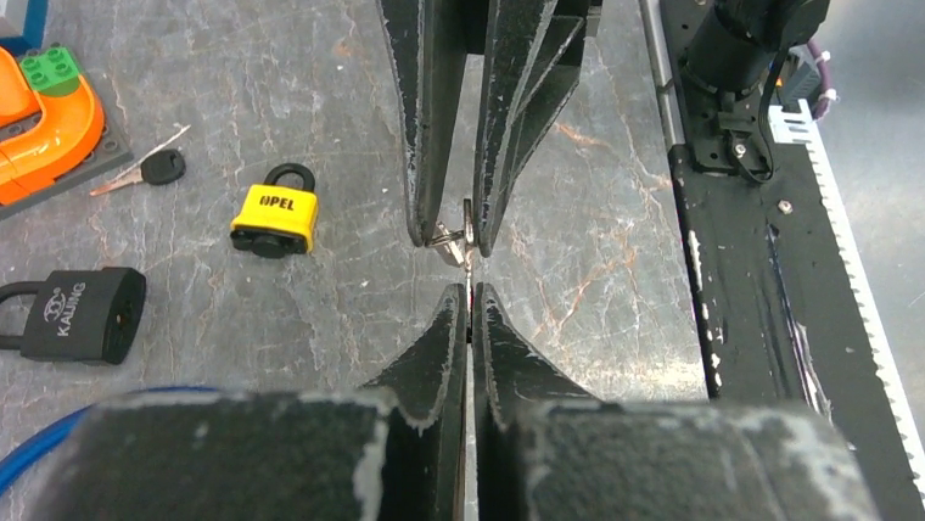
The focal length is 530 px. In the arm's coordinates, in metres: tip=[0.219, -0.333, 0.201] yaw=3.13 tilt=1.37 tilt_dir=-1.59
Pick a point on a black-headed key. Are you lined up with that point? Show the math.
Black-headed key: at (149, 171)
Going straight down, the gripper lands at: (464, 409)
Gap right in the picture ≈ -0.222 m
Gap up in the picture ≈ 0.157 m
Picture right, in the arm's axes = (cos(yaw), sin(yaw)) = (cos(3.13), sin(3.13)) = (-1.000, 0.012)
Picture up, in the arm's axes = (-sin(yaw), cos(yaw)) = (-0.012, -1.000)
Move = gap right · picture right + gap up · picture up = -0.222 · (-1.000, 0.012) + 0.157 · (-0.012, -1.000) = (0.220, -0.160) m
Goal = tip + move = (0.219, -0.333) + (0.220, -0.160) = (0.439, -0.493) m
Distance to move = √(0.220² + (-0.160)²) = 0.272 m
Lined up (within 0.02 m)? 0.272 ≥ 0.02, so no
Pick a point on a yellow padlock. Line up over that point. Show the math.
Yellow padlock: at (275, 217)
Going straight down, the gripper lands at: (464, 409)
Gap right in the picture ≈ -0.120 m
Gap up in the picture ≈ 0.112 m
Picture right, in the arm's axes = (cos(yaw), sin(yaw)) = (cos(3.13), sin(3.13)) = (-1.000, 0.012)
Picture up, in the arm's axes = (-sin(yaw), cos(yaw)) = (-0.012, -1.000)
Move = gap right · picture right + gap up · picture up = -0.120 · (-1.000, 0.012) + 0.112 · (-0.012, -1.000) = (0.119, -0.113) m
Goal = tip + move = (0.219, -0.333) + (0.119, -0.113) = (0.338, -0.446) m
Distance to move = √(0.119² + (-0.113)²) = 0.164 m
Lined up already (within 0.02 m)? 0.164 ≥ 0.02, so no
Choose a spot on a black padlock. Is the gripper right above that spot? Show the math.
Black padlock: at (63, 314)
Going straight down, the gripper lands at: (464, 409)
Gap right in the picture ≈ -0.230 m
Gap up in the picture ≈ 0.045 m
Picture right, in the arm's axes = (cos(yaw), sin(yaw)) = (cos(3.13), sin(3.13)) = (-1.000, 0.012)
Picture up, in the arm's axes = (-sin(yaw), cos(yaw)) = (-0.012, -1.000)
Move = gap right · picture right + gap up · picture up = -0.230 · (-1.000, 0.012) + 0.045 · (-0.012, -1.000) = (0.229, -0.048) m
Goal = tip + move = (0.219, -0.333) + (0.229, -0.048) = (0.448, -0.381) m
Distance to move = √(0.229² + (-0.048)²) = 0.234 m
Lined up (within 0.02 m)? 0.234 ≥ 0.02, so no
